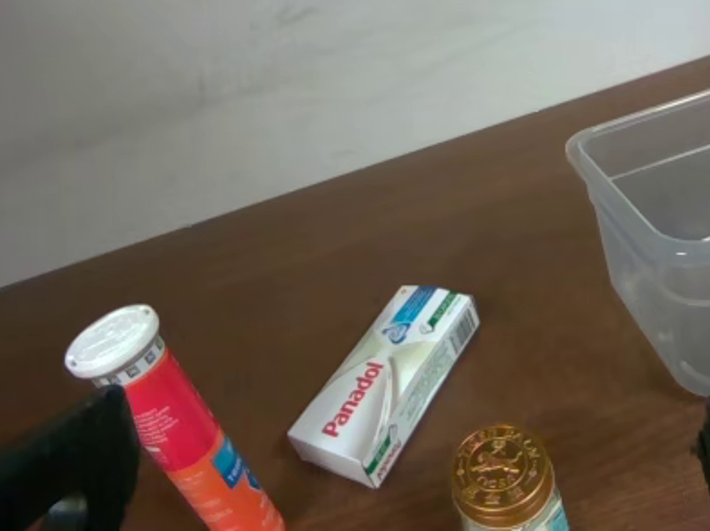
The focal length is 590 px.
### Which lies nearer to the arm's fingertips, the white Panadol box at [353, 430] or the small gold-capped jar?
the small gold-capped jar

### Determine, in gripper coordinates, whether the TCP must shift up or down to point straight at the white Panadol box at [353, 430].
down

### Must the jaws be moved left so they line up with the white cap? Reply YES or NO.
YES

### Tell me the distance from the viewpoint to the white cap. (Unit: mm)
approx. 199 millimeters

